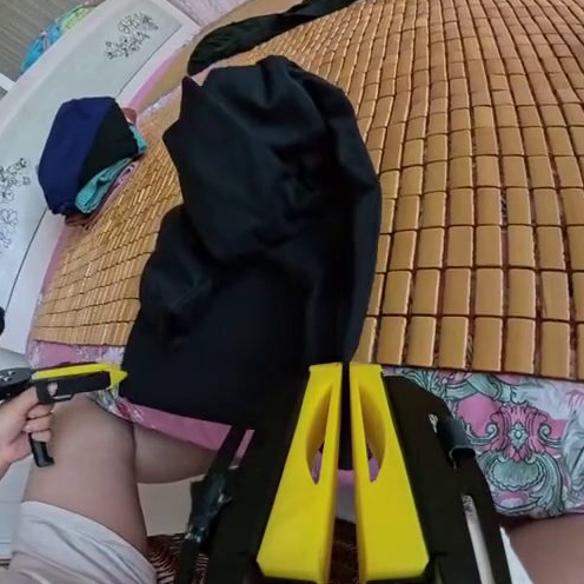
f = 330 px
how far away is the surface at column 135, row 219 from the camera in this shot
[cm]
70.4 cm
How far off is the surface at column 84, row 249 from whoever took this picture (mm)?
900 mm
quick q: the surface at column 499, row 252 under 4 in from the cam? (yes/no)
No
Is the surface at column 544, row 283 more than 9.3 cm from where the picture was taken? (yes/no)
Yes
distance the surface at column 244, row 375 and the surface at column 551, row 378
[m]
0.277 m
